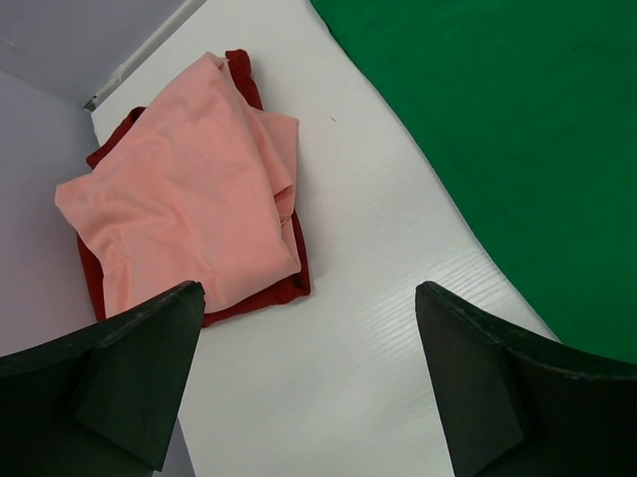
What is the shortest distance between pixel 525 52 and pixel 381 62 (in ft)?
0.38

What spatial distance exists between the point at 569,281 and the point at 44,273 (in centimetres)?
45.5

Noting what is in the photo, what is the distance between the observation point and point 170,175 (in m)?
0.37

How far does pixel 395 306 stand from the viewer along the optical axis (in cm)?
30.9

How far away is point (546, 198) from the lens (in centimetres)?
27.3

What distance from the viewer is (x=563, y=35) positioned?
0.948ft

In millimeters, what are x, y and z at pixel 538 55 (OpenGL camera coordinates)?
(166, 137, -294)

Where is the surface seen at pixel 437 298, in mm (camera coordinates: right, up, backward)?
(36, -18, -119)

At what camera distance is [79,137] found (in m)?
0.53

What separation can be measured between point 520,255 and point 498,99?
0.399 feet

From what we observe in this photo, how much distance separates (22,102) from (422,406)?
55.6 cm

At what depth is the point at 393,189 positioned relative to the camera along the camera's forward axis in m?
0.33

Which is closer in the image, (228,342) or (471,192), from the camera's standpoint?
(471,192)

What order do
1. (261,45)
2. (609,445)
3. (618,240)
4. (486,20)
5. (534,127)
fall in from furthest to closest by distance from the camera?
(261,45) > (486,20) > (534,127) > (618,240) > (609,445)

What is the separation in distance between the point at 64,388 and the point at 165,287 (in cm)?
28.6

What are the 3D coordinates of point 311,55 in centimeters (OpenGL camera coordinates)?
(-0.6, 18.0, -38.8)

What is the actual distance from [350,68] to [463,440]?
0.34 meters

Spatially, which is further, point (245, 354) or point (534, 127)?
point (245, 354)

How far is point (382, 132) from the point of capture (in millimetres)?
340

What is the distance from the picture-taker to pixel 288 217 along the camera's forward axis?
33.3 cm

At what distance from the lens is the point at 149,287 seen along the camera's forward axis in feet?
1.16

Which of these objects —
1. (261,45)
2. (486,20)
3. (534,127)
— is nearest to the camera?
(534,127)
